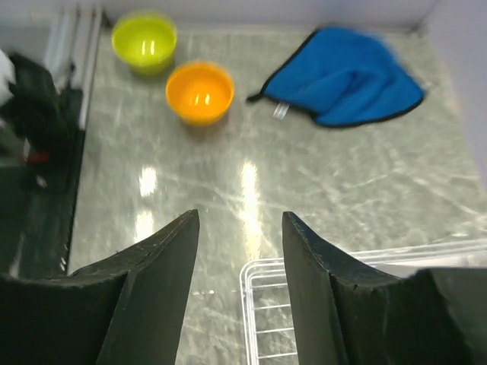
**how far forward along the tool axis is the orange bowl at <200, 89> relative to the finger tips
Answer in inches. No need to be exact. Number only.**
15

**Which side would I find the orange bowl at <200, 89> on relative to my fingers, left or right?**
left

